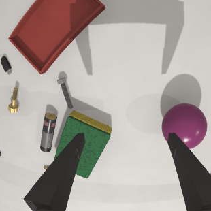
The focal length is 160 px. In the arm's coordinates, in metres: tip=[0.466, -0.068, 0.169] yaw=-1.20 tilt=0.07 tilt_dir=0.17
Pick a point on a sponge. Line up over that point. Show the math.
Sponge: at (93, 140)
Going straight down, the gripper lands at: (125, 111)
Gap right in the picture ≈ -0.048 m
Gap up in the picture ≈ -0.035 m
Picture right, in the arm's axes = (cos(yaw), sin(yaw)) = (cos(-1.20), sin(-1.20)) = (0.362, -0.932)
Picture up, in the arm's axes = (-sin(yaw), cos(yaw)) = (0.932, 0.362)
Move = gap right · picture right + gap up · picture up = -0.048 · (0.362, -0.932) + (-0.035) · (0.932, 0.362) = (-0.050, 0.032) m
New position = tip + move = (0.466, -0.068) + (-0.050, 0.032) = (0.416, -0.036) m
Length of the move = √((-0.050)² + 0.032²) = 0.059 m
Lined up before moving (within 0.02 m)? 0.059 ≥ 0.02, so no
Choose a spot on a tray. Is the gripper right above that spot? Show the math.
Tray: at (54, 22)
Going straight down, the gripper lands at: (125, 111)
Gap right in the picture ≈ -0.101 m
Gap up in the picture ≈ 0.140 m
Picture right, in the arm's axes = (cos(yaw), sin(yaw)) = (cos(-1.20), sin(-1.20)) = (0.362, -0.932)
Picture up, in the arm's axes = (-sin(yaw), cos(yaw)) = (0.932, 0.362)
Move = gap right · picture right + gap up · picture up = -0.101 · (0.362, -0.932) + 0.140 · (0.932, 0.362) = (0.094, 0.145) m
New position = tip + move = (0.466, -0.068) + (0.094, 0.145) = (0.560, 0.077) m
Length of the move = √(0.094² + 0.145²) = 0.173 m
Lined up (within 0.02 m)? 0.173 ≥ 0.02, so no
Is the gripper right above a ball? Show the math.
Ball: at (185, 124)
Going straight down, the gripper lands at: (125, 111)
Gap right in the picture ≈ 0.072 m
Gap up in the picture ≈ 0.006 m (as if seen from straight overhead; perspective puts the point's pixel below the landing spot)
Picture right, in the arm's axes = (cos(yaw), sin(yaw)) = (cos(-1.20), sin(-1.20)) = (0.362, -0.932)
Picture up, in the arm's axes = (-sin(yaw), cos(yaw)) = (0.932, 0.362)
Move = gap right · picture right + gap up · picture up = 0.072 · (0.362, -0.932) + 0.006 · (0.932, 0.362) = (0.032, -0.065) m
New position = tip + move = (0.466, -0.068) + (0.032, -0.065) = (0.498, -0.133) m
Length of the move = √(0.032² + (-0.065)²) = 0.072 m
Lined up (within 0.02 m)? 0.072 ≥ 0.02, so no
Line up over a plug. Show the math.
Plug: at (5, 65)
Going straight down, the gripper lands at: (125, 111)
Gap right in the picture ≈ -0.198 m
Gap up in the picture ≈ 0.087 m
Picture right, in the arm's axes = (cos(yaw), sin(yaw)) = (cos(-1.20), sin(-1.20)) = (0.362, -0.932)
Picture up, in the arm's axes = (-sin(yaw), cos(yaw)) = (0.932, 0.362)
Move = gap right · picture right + gap up · picture up = -0.198 · (0.362, -0.932) + 0.087 · (0.932, 0.362) = (0.009, 0.216) m
New position = tip + move = (0.466, -0.068) + (0.009, 0.216) = (0.475, 0.148) m
Length of the move = √(0.009² + 0.216²) = 0.216 m
Lined up before moving (within 0.02 m)? 0.216 ≥ 0.02, so no
